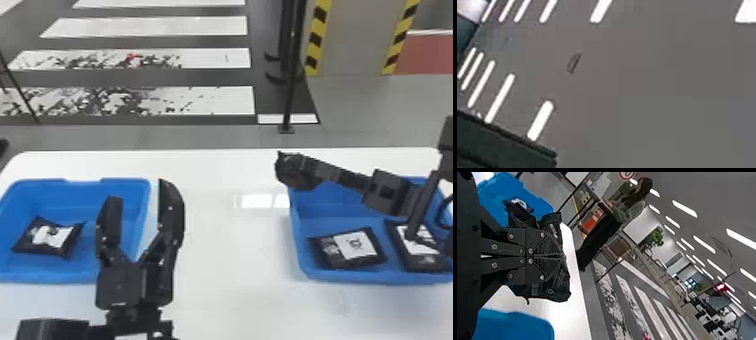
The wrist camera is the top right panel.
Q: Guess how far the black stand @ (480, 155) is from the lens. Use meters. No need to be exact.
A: Roughly 1.68 meters.
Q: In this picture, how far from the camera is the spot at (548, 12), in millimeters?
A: Roughly 6568 millimeters.
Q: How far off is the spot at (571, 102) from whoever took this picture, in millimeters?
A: Roughly 4130 millimeters.
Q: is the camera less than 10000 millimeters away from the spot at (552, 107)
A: Yes.
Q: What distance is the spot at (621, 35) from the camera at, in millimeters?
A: Roughly 3904 millimeters.
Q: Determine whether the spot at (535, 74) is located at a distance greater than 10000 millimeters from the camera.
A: No.
